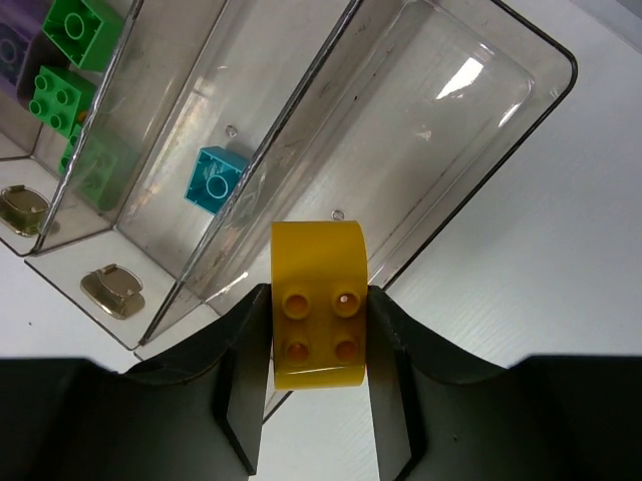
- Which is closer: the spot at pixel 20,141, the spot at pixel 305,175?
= spot at pixel 305,175
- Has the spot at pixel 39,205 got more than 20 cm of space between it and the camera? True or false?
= true
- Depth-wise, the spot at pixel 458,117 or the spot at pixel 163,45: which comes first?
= spot at pixel 458,117
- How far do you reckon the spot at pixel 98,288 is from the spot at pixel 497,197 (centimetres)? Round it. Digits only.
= 23
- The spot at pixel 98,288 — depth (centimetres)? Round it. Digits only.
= 23
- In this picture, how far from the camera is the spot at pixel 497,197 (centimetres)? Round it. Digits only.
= 20
